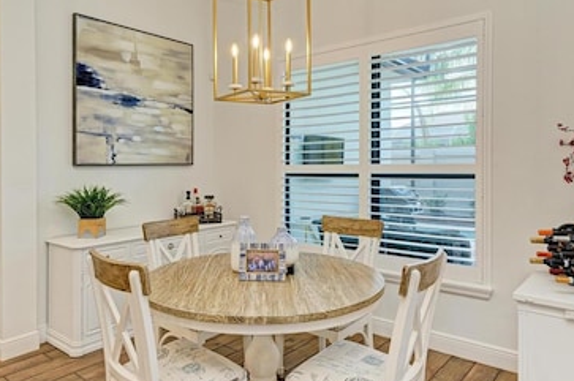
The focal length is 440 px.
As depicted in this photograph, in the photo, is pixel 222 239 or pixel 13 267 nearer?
pixel 13 267

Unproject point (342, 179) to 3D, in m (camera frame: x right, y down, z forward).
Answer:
(0.43, -0.10, 3.59)

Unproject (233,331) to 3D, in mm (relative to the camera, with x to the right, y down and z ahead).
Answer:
(-206, 513, 1670)

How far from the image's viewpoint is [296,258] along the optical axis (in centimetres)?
237

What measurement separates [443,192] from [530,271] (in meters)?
0.68

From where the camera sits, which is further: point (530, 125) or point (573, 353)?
point (530, 125)

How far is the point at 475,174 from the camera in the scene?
2962 millimetres

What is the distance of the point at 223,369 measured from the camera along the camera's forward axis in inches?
75.9

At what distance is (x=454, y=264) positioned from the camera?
10.2ft

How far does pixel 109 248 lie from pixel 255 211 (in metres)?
1.45

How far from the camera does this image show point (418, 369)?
1893 millimetres

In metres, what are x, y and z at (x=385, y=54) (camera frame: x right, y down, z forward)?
(0.71, -1.02, 3.28)

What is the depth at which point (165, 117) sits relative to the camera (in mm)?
3970

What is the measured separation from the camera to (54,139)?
324 cm

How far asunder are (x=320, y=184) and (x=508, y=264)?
147 centimetres

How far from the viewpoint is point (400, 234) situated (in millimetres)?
3291

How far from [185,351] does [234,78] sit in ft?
4.24

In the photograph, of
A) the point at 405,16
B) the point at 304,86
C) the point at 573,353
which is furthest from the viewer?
the point at 304,86

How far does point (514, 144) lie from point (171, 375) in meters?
2.36

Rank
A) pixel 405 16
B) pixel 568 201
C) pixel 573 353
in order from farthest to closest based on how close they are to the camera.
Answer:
1. pixel 405 16
2. pixel 568 201
3. pixel 573 353

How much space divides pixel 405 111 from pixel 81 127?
2.48m

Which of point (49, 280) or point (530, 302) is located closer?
point (530, 302)

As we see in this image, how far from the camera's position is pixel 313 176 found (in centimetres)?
377
